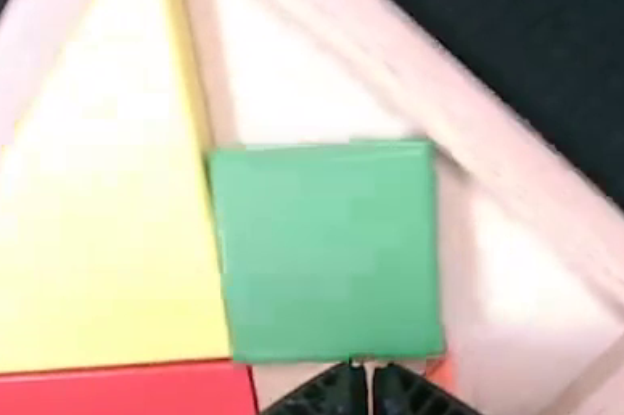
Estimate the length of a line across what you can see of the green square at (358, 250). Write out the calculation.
True span ≈ 3.8 cm
Opposite edges: (219, 256), (436, 247)
Span in pixels = sqrt((436 - 219)^2 + (256 - 247)^2) = 217 px
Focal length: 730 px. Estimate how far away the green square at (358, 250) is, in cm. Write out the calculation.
Distance = focal length * true span / span in pixels = 730 * 3.8 / 217 = 12.8 cm
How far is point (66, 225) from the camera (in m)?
0.127
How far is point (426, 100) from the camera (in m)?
0.118
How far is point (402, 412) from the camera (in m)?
0.115
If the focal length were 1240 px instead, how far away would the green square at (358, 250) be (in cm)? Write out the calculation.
Distance = focal length * true span / span in pixels = 1240 * 3.8 / 217 = 21.7 cm
